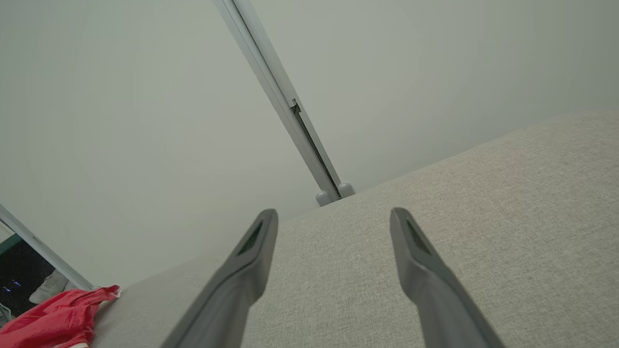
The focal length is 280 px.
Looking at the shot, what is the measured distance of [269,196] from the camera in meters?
0.836

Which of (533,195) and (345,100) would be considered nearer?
(533,195)

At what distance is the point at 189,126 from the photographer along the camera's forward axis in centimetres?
76.9

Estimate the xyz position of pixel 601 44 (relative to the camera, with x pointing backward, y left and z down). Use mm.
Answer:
(-581, -664, -299)

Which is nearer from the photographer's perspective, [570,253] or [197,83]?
[570,253]

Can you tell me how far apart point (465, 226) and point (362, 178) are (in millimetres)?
519

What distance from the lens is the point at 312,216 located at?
0.458 metres

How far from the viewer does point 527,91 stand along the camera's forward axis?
2.107 ft

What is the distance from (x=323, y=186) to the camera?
81.2 centimetres

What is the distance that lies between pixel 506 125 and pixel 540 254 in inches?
23.57

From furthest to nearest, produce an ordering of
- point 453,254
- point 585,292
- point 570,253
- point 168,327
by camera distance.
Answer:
point 168,327 → point 453,254 → point 570,253 → point 585,292

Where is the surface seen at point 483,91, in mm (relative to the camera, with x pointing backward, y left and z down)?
(-655, -418, -201)

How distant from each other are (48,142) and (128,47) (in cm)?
39.3

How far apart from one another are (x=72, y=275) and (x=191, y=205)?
0.624 meters

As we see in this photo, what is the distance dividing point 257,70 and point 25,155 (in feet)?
2.471

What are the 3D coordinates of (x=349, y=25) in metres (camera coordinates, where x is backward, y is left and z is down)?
(-0.630, -0.087, -0.329)

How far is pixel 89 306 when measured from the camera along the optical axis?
0.440 meters

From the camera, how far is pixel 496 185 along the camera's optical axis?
30.5 cm

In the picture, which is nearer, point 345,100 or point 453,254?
point 453,254

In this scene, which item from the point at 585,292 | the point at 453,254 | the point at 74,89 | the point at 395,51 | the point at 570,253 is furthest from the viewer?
the point at 74,89

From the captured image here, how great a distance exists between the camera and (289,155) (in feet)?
2.558

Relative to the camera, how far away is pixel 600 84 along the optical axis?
616 mm

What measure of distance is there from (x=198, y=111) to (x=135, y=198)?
0.365 metres
